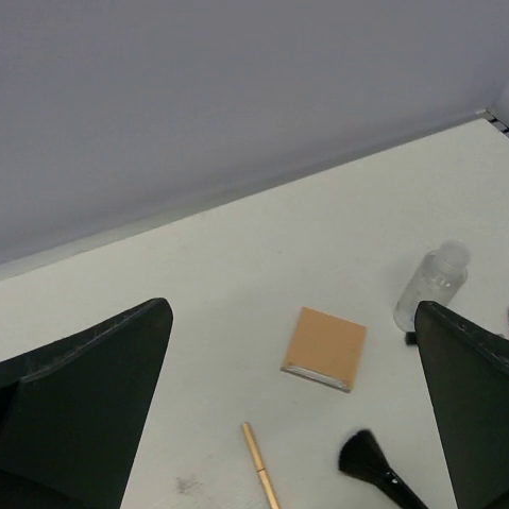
- Check whether the wooden stick sits less than 7 inches away from the jaw tips. Reply YES or NO.
- NO
- In 3D, how far are the fingertips from the tan square compact? Say it as you would aloud.
- Ten inches
